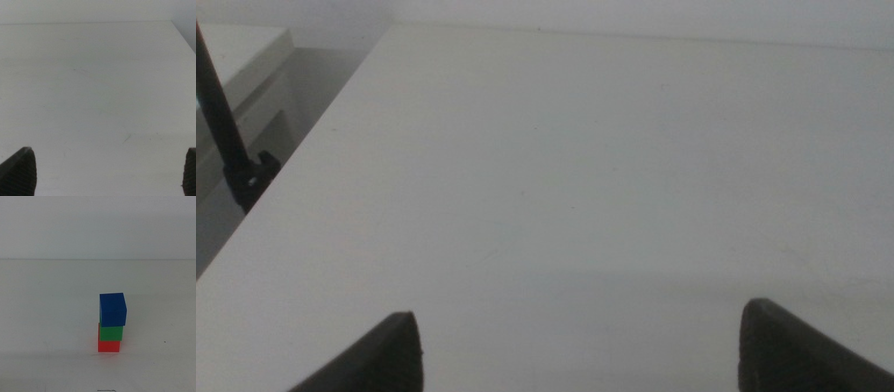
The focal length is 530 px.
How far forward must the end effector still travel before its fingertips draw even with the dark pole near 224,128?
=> approx. 33.0 centimeters
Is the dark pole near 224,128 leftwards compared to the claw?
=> yes
